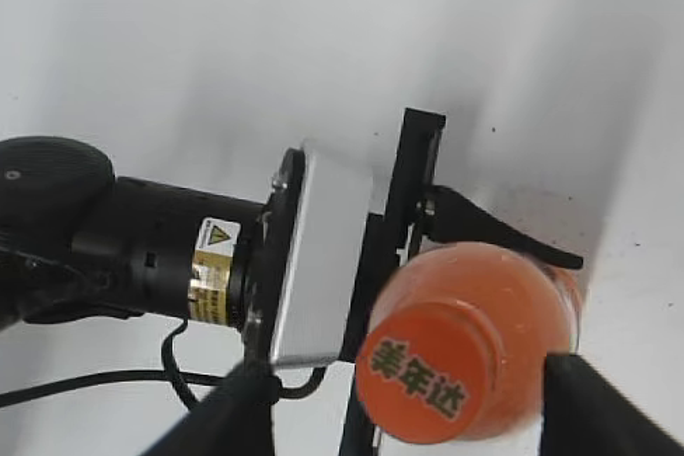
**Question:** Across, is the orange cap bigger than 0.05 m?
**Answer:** No

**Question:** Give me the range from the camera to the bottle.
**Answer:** ~0.145 m

